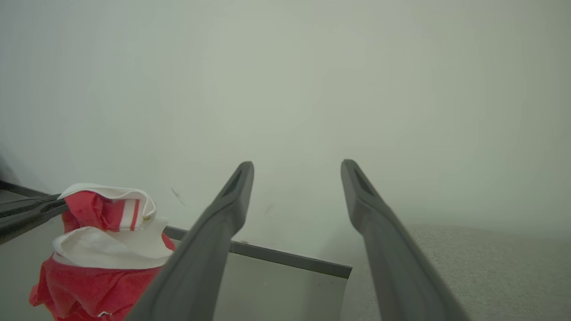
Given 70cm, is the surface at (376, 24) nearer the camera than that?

Yes.

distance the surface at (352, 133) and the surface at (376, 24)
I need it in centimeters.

Roughly 16.8cm.

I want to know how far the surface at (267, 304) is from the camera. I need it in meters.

Roughly 0.559m.

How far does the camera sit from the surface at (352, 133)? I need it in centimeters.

Roughly 40.5cm.

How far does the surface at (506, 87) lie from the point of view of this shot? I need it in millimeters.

Roughly 317mm.

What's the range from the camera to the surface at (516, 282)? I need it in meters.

Roughly 0.228m.

